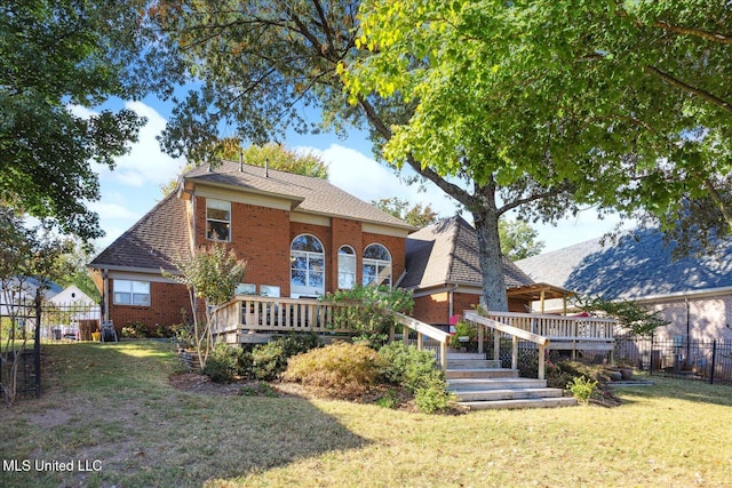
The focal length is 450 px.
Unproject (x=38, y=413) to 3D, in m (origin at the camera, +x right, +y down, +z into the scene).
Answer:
(-4.92, 2.54, 6.76)

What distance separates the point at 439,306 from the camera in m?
20.7

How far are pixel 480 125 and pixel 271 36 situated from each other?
9157 mm

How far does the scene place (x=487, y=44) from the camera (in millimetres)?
5516

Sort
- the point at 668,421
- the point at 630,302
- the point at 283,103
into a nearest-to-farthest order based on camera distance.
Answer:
the point at 668,421, the point at 283,103, the point at 630,302

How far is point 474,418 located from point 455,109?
5.22m

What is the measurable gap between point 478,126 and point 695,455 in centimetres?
566

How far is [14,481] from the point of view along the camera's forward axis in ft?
14.9

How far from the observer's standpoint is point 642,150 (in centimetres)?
723

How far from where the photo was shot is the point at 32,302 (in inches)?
380

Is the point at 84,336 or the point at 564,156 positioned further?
the point at 84,336

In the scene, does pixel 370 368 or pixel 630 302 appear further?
pixel 630 302

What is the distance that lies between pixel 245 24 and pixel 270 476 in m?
12.4

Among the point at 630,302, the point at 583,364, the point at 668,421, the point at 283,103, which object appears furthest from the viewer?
the point at 630,302

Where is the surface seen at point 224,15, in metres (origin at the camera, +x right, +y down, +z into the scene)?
(-3.98, -6.45, 12.70)

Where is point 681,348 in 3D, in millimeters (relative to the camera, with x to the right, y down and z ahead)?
(13006, 4296, 18594)

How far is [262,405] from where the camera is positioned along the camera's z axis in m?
7.70

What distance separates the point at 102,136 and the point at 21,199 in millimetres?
4349

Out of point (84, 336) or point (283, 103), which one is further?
point (84, 336)

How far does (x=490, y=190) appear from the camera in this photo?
15055 millimetres

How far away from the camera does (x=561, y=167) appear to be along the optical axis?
22.7 feet

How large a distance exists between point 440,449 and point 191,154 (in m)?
11.0

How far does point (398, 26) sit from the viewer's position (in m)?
5.91
